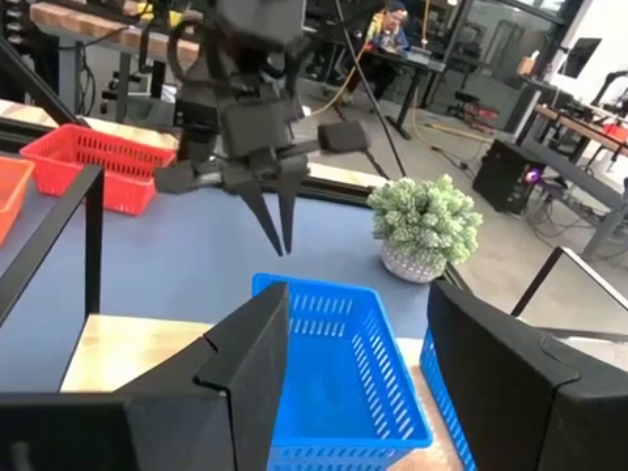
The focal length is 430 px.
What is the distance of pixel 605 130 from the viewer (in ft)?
9.52

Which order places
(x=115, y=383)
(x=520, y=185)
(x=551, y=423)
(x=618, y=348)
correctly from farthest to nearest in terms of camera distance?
1. (x=520, y=185)
2. (x=618, y=348)
3. (x=115, y=383)
4. (x=551, y=423)

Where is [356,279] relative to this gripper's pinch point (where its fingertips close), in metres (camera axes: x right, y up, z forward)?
(0.042, -0.040, 0.460)

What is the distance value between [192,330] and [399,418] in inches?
7.24

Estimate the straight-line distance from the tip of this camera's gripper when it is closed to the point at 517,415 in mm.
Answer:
46

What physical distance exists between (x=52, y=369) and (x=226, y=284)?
0.19 meters

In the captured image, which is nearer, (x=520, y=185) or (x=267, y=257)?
(x=267, y=257)

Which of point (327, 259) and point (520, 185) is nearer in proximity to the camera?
point (327, 259)

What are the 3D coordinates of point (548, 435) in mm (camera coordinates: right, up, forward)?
(34, -29, 60)

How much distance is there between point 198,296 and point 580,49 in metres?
4.04

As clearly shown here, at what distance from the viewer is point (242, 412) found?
6.5cm

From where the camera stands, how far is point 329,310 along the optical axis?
39.0 centimetres

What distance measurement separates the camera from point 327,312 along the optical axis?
15.32 inches

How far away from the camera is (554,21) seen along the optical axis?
13.542ft

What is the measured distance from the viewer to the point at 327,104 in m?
4.71

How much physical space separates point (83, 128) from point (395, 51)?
4234mm

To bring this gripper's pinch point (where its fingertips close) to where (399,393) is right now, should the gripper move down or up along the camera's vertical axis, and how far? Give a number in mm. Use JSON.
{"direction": "down", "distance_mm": 99}

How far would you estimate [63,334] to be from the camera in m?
0.38

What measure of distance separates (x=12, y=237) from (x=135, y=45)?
136.3cm

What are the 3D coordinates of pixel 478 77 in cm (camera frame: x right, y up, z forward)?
(176.5, 169.4, 448.5)

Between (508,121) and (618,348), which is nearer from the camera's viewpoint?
(618,348)

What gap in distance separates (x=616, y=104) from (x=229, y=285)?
11.970 feet

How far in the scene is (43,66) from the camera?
1747 millimetres

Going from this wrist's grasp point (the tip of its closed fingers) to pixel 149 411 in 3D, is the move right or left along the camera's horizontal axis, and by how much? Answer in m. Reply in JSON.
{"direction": "left", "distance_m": 0.029}

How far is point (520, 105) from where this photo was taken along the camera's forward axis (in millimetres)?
4525

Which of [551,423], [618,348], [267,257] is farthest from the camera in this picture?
[618,348]

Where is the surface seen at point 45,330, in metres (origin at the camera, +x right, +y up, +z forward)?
(-0.233, -0.082, 0.378)
